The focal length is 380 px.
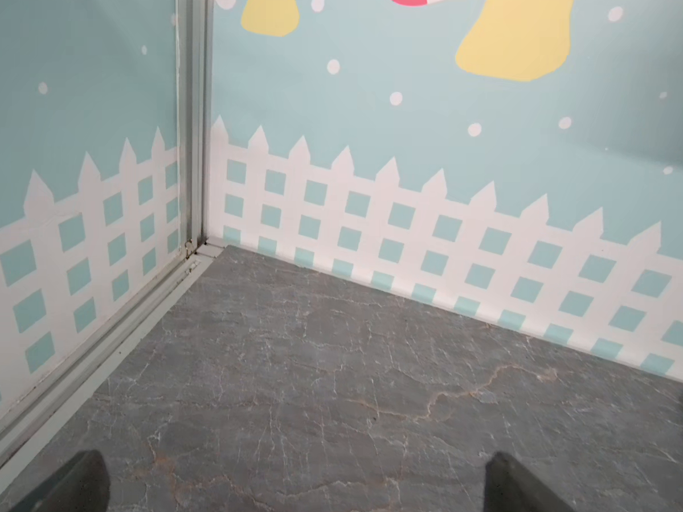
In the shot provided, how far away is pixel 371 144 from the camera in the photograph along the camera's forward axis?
0.497 m

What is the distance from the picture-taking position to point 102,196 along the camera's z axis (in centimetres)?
37.8

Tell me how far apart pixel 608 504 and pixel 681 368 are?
29.8cm

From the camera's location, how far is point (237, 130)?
1.694 feet

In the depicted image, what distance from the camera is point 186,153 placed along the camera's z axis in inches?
19.87

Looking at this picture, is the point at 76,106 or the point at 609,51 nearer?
the point at 76,106

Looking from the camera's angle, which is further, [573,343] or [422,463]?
[573,343]

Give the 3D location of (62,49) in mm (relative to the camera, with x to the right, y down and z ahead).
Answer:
(-234, -162, 290)

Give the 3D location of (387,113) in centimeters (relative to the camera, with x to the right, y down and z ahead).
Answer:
(5.2, -16.3, 47.9)

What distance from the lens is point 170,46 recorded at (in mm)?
429

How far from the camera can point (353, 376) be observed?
1.295 feet

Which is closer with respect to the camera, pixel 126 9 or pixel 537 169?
pixel 126 9

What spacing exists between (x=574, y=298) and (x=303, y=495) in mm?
428

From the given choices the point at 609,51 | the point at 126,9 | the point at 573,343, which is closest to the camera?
the point at 126,9

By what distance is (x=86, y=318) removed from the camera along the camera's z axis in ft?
1.302

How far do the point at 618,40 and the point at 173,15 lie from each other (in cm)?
47.2

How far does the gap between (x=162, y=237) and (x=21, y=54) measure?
0.282 metres

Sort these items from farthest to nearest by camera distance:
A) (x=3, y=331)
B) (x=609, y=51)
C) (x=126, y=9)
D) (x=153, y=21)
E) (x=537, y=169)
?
1. (x=537, y=169)
2. (x=609, y=51)
3. (x=153, y=21)
4. (x=126, y=9)
5. (x=3, y=331)

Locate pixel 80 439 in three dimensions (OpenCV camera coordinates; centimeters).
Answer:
(-20.5, 13.4, 27.3)

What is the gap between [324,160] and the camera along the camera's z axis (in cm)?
51.4

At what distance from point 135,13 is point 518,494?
0.463 m

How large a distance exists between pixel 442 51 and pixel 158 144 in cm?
34.9

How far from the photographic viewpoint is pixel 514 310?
55.9 cm
